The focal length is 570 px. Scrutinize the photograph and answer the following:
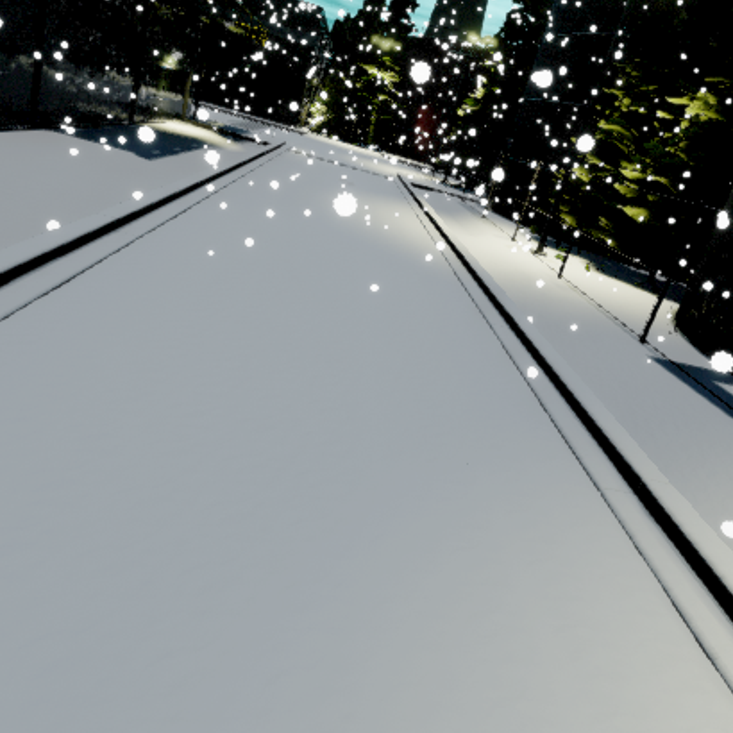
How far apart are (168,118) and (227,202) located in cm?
1780

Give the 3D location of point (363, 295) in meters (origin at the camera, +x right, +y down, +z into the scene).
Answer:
(-0.03, -1.33, 10.38)

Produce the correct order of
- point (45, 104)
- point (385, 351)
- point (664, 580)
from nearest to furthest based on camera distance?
point (664, 580) → point (385, 351) → point (45, 104)

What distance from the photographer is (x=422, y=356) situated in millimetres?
8414

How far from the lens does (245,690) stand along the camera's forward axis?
328 centimetres

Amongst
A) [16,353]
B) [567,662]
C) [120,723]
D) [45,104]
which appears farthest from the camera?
[45,104]

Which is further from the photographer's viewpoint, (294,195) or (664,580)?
(294,195)

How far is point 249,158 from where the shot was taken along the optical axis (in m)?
22.3

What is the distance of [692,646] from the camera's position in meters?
4.48

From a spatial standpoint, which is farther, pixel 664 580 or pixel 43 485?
pixel 664 580

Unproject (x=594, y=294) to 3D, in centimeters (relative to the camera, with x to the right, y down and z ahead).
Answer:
(657, -213, 1612)

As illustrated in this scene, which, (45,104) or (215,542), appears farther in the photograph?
(45,104)

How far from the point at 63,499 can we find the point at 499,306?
30.0 ft

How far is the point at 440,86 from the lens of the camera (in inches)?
2174

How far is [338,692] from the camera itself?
135 inches

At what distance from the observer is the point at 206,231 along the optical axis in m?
11.6

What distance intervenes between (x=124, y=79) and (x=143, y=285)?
728 inches

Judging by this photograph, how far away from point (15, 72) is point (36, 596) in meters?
16.6

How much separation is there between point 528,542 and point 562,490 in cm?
115

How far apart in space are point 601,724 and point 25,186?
1247 centimetres

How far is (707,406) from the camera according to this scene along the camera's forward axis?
9.47 m

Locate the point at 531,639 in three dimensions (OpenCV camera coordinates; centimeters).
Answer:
(115, 186, 415)

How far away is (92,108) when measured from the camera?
20.0m
